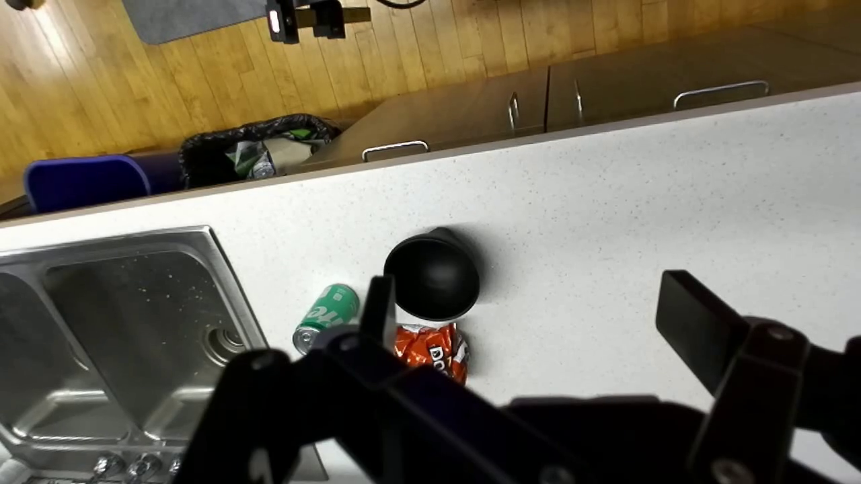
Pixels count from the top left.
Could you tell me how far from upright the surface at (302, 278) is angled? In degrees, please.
90 deg
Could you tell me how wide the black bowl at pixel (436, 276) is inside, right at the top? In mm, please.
109 mm
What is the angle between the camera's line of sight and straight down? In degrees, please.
31 deg
